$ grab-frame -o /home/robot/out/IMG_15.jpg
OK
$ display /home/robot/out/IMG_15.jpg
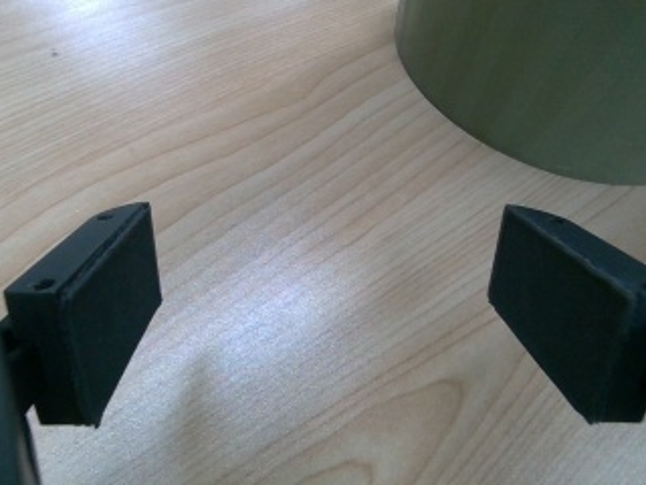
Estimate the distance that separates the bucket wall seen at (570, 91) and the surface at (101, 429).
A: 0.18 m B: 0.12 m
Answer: A: 0.18 m
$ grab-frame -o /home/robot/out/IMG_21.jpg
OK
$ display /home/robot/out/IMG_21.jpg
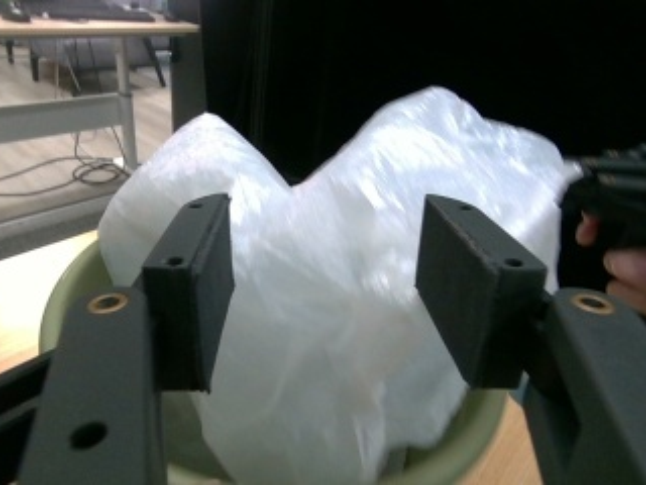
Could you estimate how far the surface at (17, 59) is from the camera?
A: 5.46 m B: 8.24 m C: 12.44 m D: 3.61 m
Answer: D: 3.61 m
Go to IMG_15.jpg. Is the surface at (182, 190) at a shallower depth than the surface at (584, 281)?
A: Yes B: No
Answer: B: No
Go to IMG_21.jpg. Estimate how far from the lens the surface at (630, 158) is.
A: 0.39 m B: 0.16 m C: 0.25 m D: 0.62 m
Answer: C: 0.25 m
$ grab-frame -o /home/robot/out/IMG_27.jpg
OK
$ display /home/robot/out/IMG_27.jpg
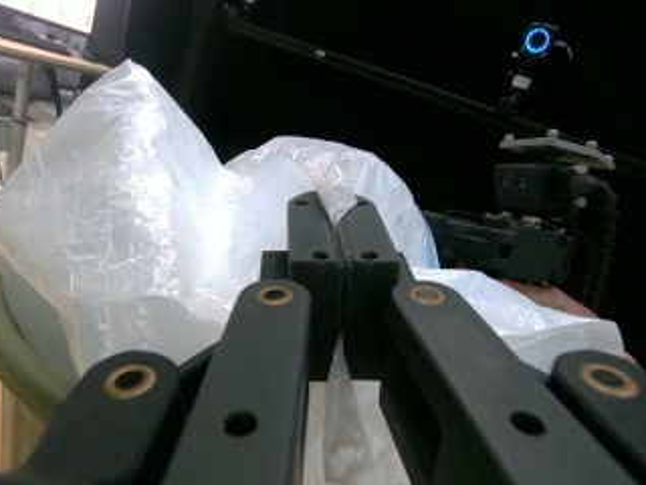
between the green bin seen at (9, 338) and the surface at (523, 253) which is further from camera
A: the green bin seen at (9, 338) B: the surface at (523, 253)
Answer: B: the surface at (523, 253)
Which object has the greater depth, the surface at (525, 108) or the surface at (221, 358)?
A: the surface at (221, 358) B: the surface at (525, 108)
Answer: B: the surface at (525, 108)
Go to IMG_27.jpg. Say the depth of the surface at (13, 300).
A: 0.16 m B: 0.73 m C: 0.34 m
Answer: A: 0.16 m
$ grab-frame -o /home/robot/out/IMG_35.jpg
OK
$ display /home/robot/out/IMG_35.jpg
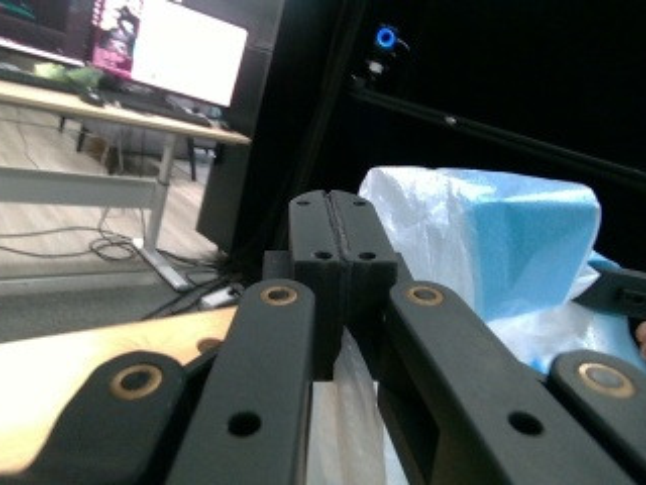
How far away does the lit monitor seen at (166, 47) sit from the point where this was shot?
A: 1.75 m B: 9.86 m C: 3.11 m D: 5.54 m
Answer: A: 1.75 m
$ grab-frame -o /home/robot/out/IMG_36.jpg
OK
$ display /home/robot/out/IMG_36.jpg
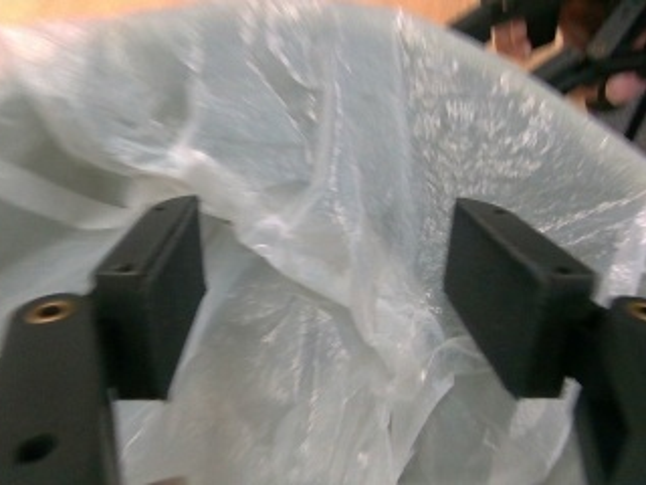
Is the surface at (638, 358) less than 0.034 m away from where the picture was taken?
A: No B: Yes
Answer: A: No
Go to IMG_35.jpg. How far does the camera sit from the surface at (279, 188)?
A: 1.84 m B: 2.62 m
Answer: A: 1.84 m
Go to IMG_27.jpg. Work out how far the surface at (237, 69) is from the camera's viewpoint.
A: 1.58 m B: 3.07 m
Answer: A: 1.58 m
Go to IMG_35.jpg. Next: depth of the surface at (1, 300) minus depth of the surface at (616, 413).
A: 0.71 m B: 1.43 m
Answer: B: 1.43 m
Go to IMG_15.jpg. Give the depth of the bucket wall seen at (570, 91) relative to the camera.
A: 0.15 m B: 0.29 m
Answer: A: 0.15 m
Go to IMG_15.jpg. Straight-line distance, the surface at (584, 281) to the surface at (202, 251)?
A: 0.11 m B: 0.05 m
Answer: A: 0.11 m
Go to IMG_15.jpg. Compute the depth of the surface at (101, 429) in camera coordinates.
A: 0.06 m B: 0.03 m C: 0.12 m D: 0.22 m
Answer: C: 0.12 m
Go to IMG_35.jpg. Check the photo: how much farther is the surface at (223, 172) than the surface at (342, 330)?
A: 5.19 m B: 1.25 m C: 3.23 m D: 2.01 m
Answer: D: 2.01 m
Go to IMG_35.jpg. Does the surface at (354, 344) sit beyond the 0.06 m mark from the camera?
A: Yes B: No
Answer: A: Yes
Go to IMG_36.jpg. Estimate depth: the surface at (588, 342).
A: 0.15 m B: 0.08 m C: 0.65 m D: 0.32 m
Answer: B: 0.08 m
